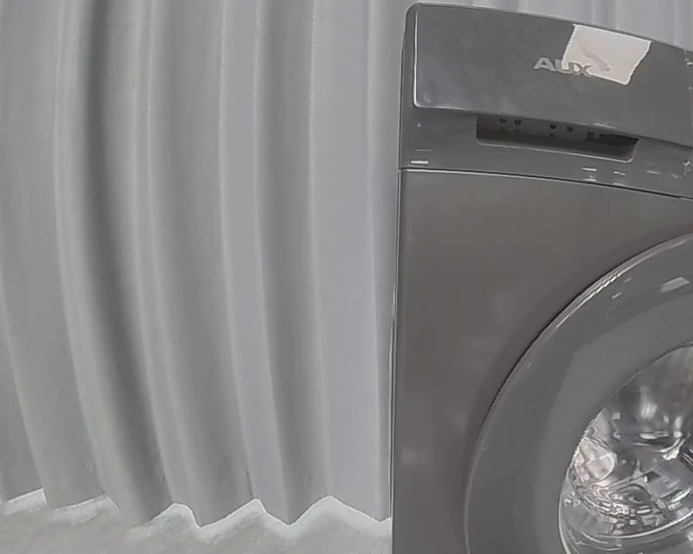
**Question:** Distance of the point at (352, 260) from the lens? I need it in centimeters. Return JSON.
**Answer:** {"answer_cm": 87.8}

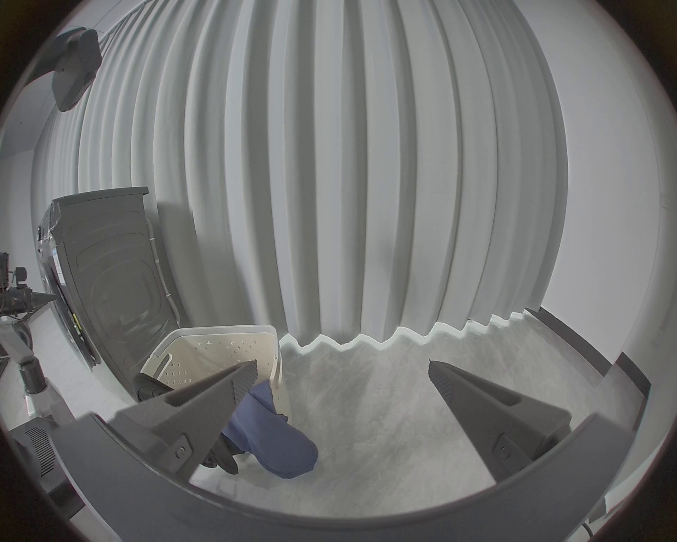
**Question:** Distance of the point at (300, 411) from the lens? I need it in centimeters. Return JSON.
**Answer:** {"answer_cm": 57.0}

